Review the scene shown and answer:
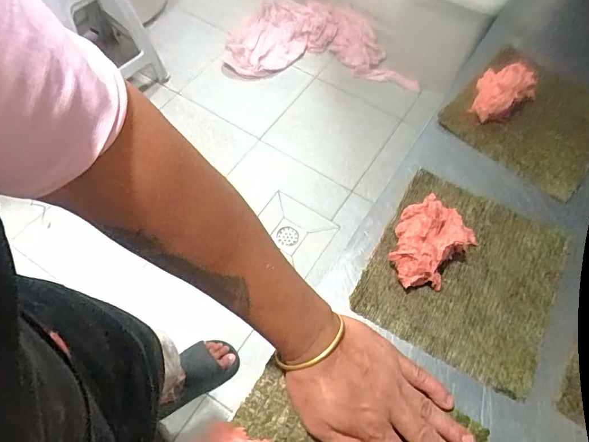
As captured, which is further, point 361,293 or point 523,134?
point 523,134

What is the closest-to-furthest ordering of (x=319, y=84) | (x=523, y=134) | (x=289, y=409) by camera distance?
(x=289, y=409), (x=523, y=134), (x=319, y=84)

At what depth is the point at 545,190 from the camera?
0.509 metres

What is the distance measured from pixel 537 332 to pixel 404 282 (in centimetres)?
14.0

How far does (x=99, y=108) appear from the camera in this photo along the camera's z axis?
22.4 centimetres

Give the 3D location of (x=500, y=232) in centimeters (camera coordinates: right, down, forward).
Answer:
(23.5, 1.4, 48.4)

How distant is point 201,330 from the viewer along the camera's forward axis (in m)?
1.200

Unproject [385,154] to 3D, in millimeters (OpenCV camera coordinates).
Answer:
(319, -232, 1479)

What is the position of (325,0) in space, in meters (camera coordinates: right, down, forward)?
(0.144, -1.034, 1.983)

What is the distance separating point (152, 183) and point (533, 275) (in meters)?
0.406

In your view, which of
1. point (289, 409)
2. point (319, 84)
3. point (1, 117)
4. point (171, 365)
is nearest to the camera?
point (1, 117)

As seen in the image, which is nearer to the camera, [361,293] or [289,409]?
[289,409]

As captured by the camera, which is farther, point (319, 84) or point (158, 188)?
point (319, 84)

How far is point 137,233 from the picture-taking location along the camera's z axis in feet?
0.891

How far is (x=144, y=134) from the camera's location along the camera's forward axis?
0.245m

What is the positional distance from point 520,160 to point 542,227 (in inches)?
3.74

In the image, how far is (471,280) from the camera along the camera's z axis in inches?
17.82

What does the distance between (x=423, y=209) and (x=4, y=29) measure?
0.389 m

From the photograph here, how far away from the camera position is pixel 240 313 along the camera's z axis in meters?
0.342

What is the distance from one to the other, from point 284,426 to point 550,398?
0.247 metres

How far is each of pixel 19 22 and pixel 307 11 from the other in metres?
1.981

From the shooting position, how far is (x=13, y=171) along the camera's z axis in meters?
0.205

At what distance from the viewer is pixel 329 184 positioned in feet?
4.826
